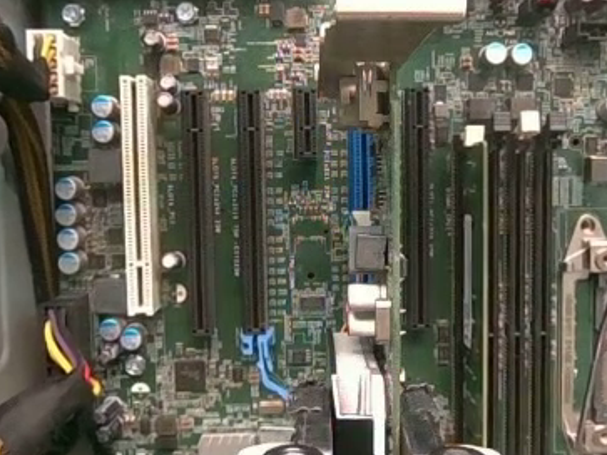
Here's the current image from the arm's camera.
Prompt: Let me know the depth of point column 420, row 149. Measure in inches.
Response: 9.6 in

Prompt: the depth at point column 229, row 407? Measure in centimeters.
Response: 25.6 cm

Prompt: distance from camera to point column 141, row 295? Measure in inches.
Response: 9.4 in

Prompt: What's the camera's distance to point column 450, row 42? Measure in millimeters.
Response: 246 mm

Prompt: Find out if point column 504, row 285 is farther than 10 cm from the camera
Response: yes

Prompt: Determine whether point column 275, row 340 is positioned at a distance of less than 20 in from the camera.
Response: yes

